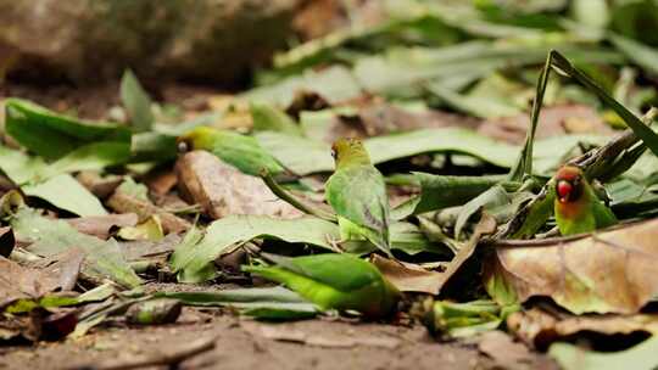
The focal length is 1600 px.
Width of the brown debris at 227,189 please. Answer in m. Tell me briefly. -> 0.06 m, roughly.
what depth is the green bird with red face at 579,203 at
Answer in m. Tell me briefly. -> Looks like 1.36 m.
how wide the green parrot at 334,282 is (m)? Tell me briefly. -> Looks like 0.05 m.
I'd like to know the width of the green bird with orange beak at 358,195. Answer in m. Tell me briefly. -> Best guess: 0.05 m.
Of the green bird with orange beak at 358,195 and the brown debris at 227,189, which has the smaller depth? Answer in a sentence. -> That's the green bird with orange beak.
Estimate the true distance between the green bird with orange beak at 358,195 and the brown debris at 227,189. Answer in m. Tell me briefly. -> Straight line: 0.28 m.
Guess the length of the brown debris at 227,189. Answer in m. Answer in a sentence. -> It's 0.14 m long.
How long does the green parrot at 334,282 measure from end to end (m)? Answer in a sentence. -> It measures roughly 0.13 m.
